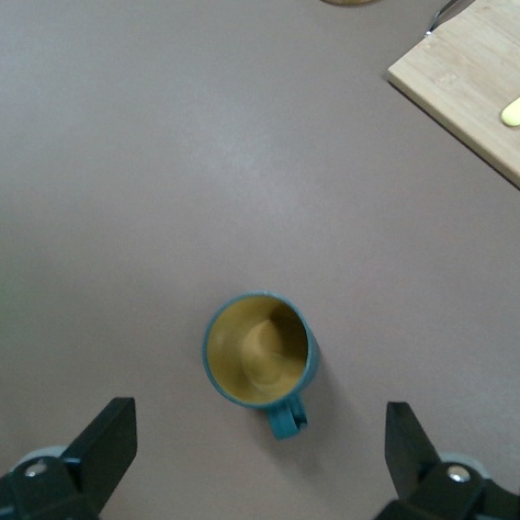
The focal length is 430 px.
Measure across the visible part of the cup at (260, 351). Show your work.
Real size ≈ 8.6 cm
Opposite edges: (215, 315), (304, 387)
Size in the image = √((304 - 215)² + (387 - 315)²) = 114 px
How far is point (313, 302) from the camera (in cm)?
40.8
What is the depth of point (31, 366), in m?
0.43
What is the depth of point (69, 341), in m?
0.44
